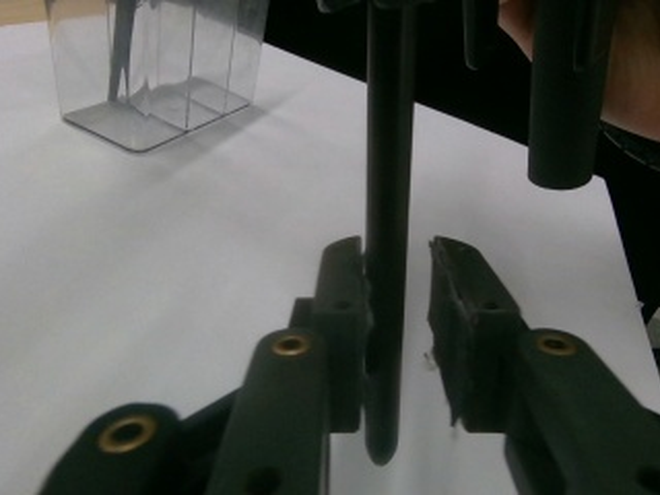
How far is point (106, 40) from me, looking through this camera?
It's 23 centimetres away.

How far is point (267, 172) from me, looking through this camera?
It's 28 centimetres away.

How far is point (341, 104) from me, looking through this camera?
It's 40 centimetres away.

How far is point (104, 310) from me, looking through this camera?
It's 18 centimetres away.

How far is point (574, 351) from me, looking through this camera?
It's 7 centimetres away.

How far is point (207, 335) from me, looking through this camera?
It's 18 centimetres away.

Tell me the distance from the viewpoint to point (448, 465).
That's 16 centimetres.

